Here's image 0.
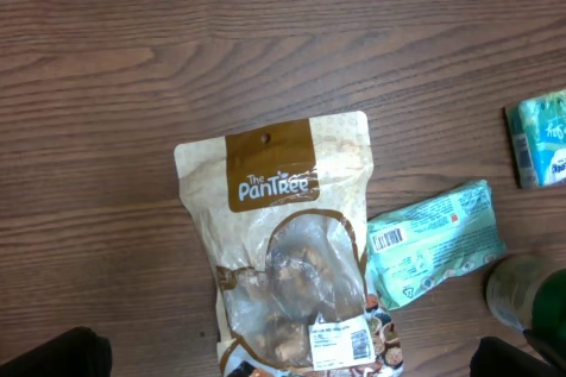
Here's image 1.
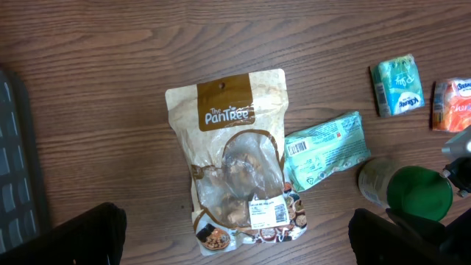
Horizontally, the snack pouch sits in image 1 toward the right.
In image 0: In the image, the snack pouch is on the right.
